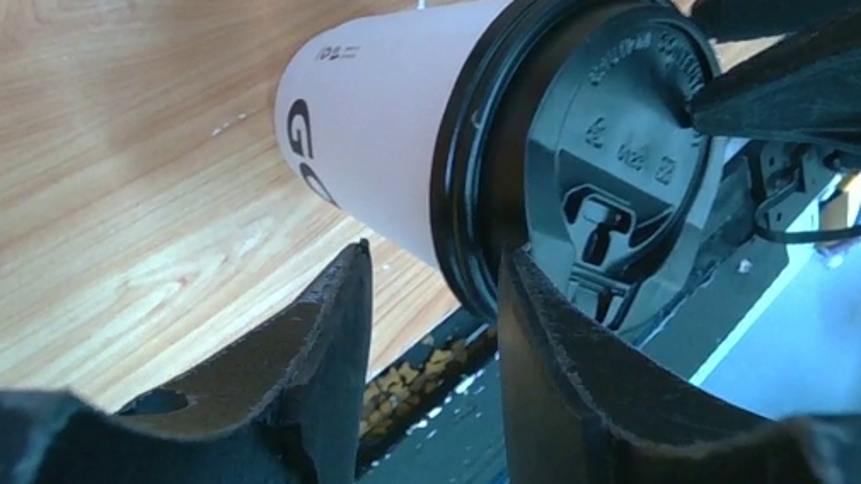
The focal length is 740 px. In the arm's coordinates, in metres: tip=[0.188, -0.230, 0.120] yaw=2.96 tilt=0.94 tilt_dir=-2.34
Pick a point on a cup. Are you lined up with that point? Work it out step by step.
Cup: at (479, 120)
Going straight down, the gripper lands at: (223, 183)
Gap right in the picture ≈ 0.008 m
Gap up in the picture ≈ 0.028 m
Picture right, in the arm's axes = (cos(yaw), sin(yaw)) = (cos(2.96), sin(2.96)) = (-0.984, 0.181)
Picture up, in the arm's axes = (-sin(yaw), cos(yaw)) = (-0.181, -0.984)
Move = gap right × picture right + gap up × picture up = 0.008 × (-0.984, 0.181) + 0.028 × (-0.181, -0.984) = (-0.013, -0.026) m
Goal = tip + move = (0.188, -0.230) + (-0.013, -0.026) = (0.175, -0.256) m
Distance to move = √((-0.013)² + (-0.026)²) = 0.029 m
Lined up (within 0.02 m)? 0.029 ≥ 0.02, so no
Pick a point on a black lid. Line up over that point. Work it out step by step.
Black lid: at (575, 171)
Going straight down, the gripper lands at: (223, 183)
Gap right in the picture ≈ 0.030 m
Gap up in the picture ≈ 0.017 m
Picture right, in the arm's axes = (cos(yaw), sin(yaw)) = (cos(2.96), sin(2.96)) = (-0.984, 0.181)
Picture up, in the arm's axes = (-sin(yaw), cos(yaw)) = (-0.181, -0.984)
Move = gap right × picture right + gap up × picture up = 0.030 × (-0.984, 0.181) + 0.017 × (-0.181, -0.984) = (-0.033, -0.011) m
Goal = tip + move = (0.188, -0.230) + (-0.033, -0.011) = (0.155, -0.241) m
Distance to move = √((-0.033)² + (-0.011)²) = 0.035 m
Lined up to begin with (within 0.02 m)? 0.035 ≥ 0.02, so no
